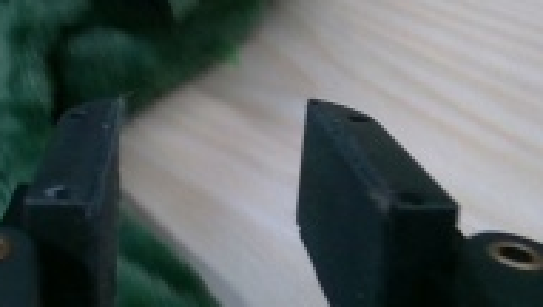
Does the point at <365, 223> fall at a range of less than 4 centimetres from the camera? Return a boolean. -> false
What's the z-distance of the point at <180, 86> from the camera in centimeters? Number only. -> 20.8
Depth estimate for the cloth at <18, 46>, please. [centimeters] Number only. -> 16.7
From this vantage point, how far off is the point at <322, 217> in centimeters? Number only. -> 9.6
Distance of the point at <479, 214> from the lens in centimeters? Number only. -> 18.5
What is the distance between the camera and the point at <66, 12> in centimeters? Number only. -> 17.2
